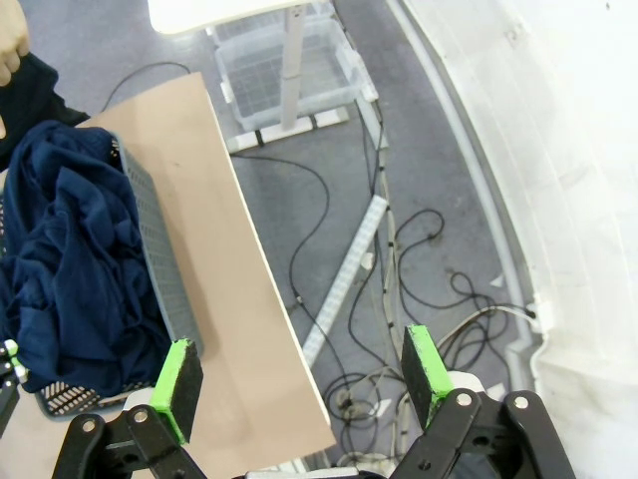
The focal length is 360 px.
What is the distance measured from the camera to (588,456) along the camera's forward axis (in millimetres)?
959

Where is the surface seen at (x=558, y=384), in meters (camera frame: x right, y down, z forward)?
(0.940, 0.531, 1.130)

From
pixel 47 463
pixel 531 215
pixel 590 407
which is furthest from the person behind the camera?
pixel 531 215

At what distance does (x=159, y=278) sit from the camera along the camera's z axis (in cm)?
35.5

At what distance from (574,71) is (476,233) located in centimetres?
80.0

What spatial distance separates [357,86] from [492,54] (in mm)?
548

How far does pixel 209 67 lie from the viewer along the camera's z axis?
1.39 m

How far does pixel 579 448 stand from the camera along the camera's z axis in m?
1.02

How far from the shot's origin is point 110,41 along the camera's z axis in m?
1.35

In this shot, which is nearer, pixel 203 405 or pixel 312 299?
pixel 203 405

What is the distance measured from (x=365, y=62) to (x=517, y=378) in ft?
5.12

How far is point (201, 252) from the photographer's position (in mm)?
470

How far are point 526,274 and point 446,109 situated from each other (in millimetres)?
800

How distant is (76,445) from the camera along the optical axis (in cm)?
6.9

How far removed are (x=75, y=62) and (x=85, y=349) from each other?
177.3 cm

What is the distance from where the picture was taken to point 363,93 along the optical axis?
1385 millimetres

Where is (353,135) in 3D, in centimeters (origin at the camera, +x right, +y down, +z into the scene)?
(13.9, -46.1, 141.7)

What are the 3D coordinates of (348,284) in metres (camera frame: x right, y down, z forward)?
(0.111, 0.135, 1.364)

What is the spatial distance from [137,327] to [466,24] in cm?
146.7

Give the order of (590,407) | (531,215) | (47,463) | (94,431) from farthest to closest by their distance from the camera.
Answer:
(531,215), (590,407), (47,463), (94,431)

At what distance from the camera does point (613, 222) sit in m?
0.83

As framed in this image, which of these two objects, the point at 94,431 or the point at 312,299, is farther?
the point at 312,299

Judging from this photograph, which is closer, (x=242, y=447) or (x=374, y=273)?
(x=242, y=447)
